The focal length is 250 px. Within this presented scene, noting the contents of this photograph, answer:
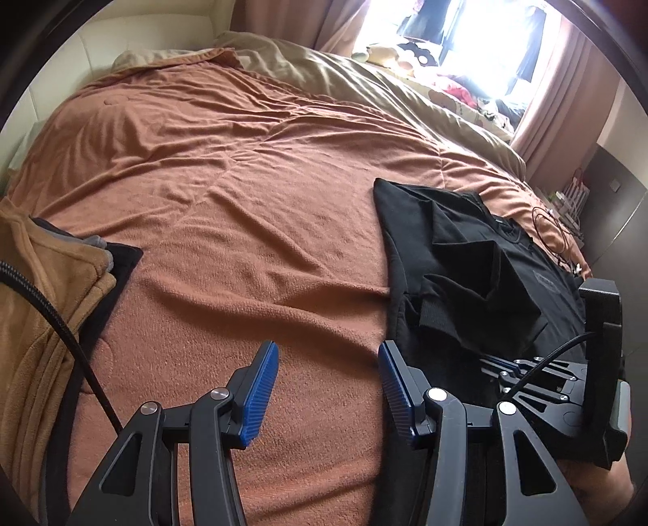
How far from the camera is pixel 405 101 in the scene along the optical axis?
737 mm

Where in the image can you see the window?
(478, 49)

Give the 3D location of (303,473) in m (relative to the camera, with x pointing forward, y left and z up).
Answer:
(0.129, 0.015, -0.128)

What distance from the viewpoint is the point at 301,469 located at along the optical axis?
130 millimetres

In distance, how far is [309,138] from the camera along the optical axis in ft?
1.447

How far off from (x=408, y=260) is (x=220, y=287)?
0.650ft

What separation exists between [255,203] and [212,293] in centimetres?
14.1

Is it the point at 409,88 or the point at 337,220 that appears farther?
the point at 409,88

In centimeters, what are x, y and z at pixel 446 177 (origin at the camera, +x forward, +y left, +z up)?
(49.5, -28.2, 24.2)

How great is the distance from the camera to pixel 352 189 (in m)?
0.368

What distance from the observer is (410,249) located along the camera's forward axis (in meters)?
0.285

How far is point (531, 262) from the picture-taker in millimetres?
398

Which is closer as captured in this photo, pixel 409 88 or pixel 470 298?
pixel 470 298

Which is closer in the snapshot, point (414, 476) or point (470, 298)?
point (414, 476)

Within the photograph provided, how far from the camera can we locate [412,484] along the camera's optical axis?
0.126 meters

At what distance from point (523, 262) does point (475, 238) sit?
152 millimetres

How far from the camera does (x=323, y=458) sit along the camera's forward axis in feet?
0.453

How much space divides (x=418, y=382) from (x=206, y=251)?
214 millimetres
